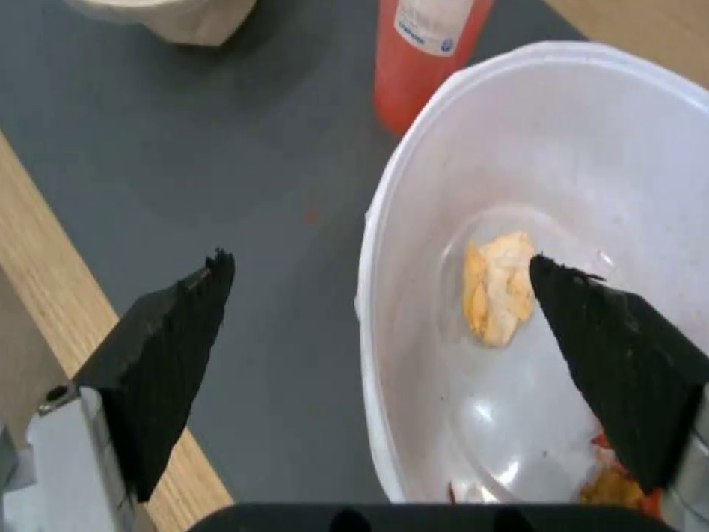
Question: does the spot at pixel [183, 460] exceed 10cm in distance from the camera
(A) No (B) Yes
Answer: B

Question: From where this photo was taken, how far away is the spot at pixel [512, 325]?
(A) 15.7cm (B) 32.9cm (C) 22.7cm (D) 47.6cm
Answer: C

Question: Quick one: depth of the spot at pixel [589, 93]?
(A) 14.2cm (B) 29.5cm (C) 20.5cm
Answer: C

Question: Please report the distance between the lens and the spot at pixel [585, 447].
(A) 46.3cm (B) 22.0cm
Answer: B

